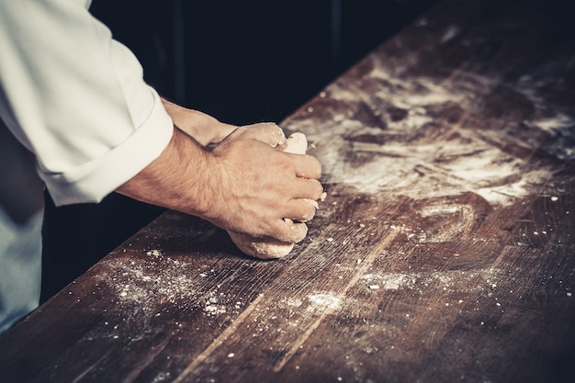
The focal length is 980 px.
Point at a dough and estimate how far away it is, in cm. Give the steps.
Location: (267, 243)
Edge pixels: (257, 257), (303, 134)
Span in pixels = √((303 − 257)² + (257 − 134)²) = 131 px
Physical span ≈ 14.0 cm
Depth = focal length × physical span ÷ span in pixels = 980 × 14.0 ÷ 131 = 104.7 cm
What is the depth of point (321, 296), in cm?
99.2
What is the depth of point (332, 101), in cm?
147.0
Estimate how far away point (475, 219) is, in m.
1.13
